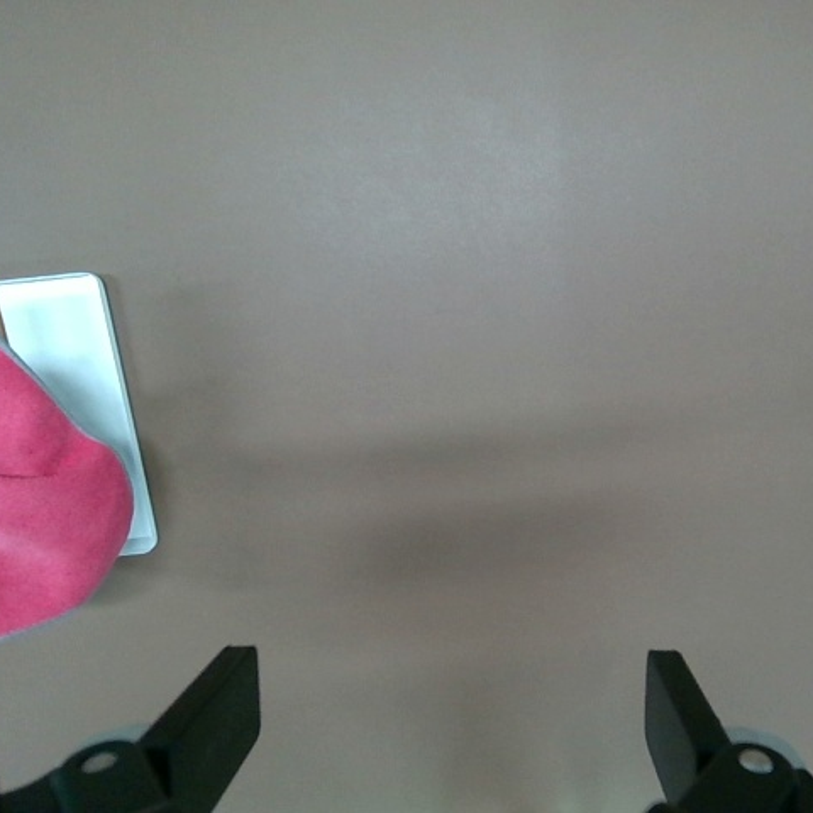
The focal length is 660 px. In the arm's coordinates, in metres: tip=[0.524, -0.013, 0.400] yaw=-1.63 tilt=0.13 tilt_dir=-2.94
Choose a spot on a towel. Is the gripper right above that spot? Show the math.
Towel: pixel (43, 503)
Where the gripper would land: (469, 385)
Error right in the picture ≈ -0.294 m
Error up in the picture ≈ -0.055 m
Picture right, in the arm's axes = (cos(yaw), sin(yaw)) = (cos(-1.63), sin(-1.63)) = (-0.059, -0.998)
Picture up, in the arm's axes = (-sin(yaw), cos(yaw)) = (0.998, -0.059)
Move = error right × picture right + error up × picture up = -0.294 × (-0.059, -0.998) + (-0.055) × (0.998, -0.059) = (-0.038, 0.297) m
Target = tip + move = (0.524, -0.013) + (-0.038, 0.297) = (0.486, 0.284) m
Distance to move = √((-0.038)² + 0.297²) = 0.299 m
Lined up (within 0.02 m)? 0.299 ≥ 0.02, so no
